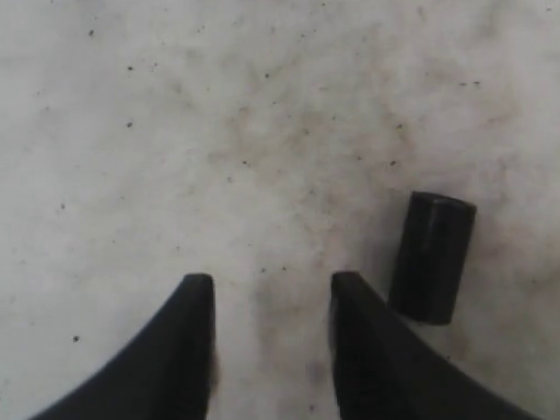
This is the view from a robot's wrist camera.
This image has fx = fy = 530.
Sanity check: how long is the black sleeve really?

About 3.5 cm.

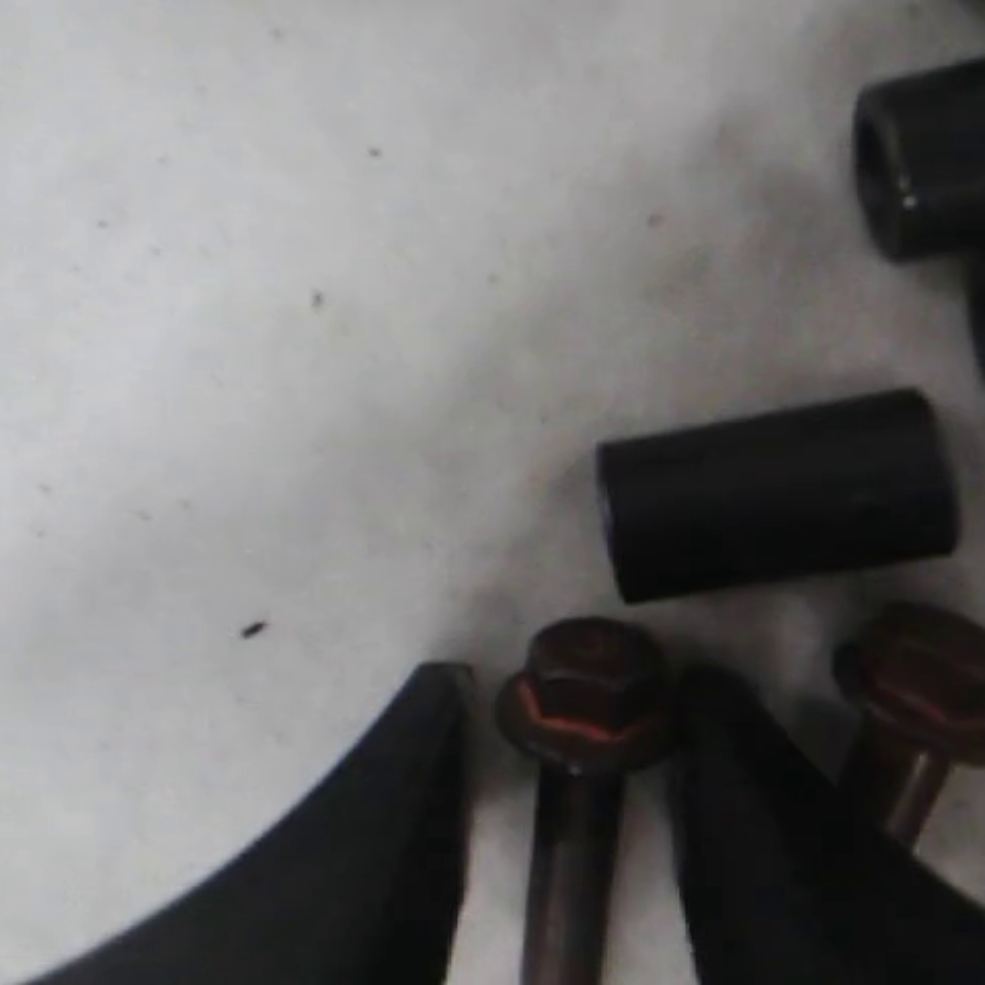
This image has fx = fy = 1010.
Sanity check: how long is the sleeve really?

About 3.2 cm.

